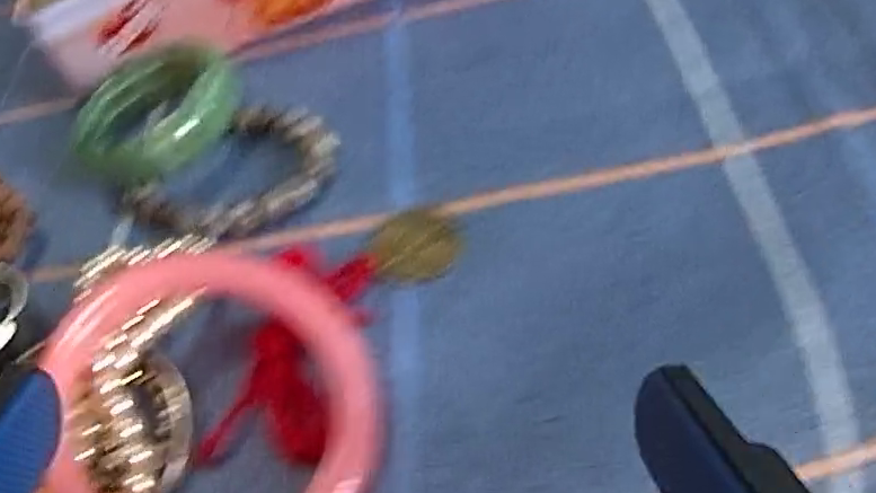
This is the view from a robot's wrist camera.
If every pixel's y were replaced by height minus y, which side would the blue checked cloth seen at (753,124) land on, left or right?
right
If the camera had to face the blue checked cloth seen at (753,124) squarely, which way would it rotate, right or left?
right
